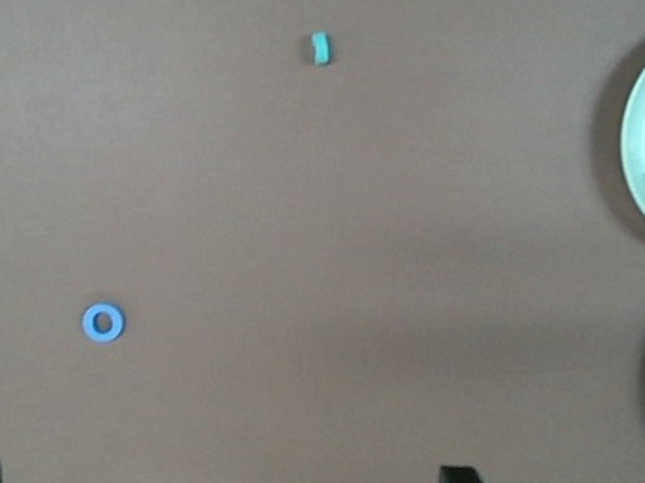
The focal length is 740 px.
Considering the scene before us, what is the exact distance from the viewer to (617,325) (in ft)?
2.13

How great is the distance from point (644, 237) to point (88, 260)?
46.7 centimetres

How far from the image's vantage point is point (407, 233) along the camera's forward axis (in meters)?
0.62

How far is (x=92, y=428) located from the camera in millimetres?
625

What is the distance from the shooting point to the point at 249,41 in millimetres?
593

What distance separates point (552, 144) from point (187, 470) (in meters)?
0.41

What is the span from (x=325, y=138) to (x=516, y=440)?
1.013 feet

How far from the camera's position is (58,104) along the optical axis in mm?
586

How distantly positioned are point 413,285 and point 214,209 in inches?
7.02

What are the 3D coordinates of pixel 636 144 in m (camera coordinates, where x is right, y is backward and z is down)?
(0.255, -0.620, -0.080)

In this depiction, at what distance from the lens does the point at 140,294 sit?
24.13 inches

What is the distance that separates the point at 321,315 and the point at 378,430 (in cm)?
11.3

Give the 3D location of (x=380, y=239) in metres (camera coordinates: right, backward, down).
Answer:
(0.047, -0.624, -0.002)

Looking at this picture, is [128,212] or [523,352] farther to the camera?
[523,352]

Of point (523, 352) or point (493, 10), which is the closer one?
point (493, 10)

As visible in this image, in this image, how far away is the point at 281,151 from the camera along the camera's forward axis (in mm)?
607

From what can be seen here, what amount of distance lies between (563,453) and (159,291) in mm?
377

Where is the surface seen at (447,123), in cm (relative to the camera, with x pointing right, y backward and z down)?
(10.2, -61.5, -9.8)

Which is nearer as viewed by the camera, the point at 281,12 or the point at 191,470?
the point at 281,12

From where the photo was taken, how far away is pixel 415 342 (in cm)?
63.8

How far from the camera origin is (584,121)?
62.4 cm
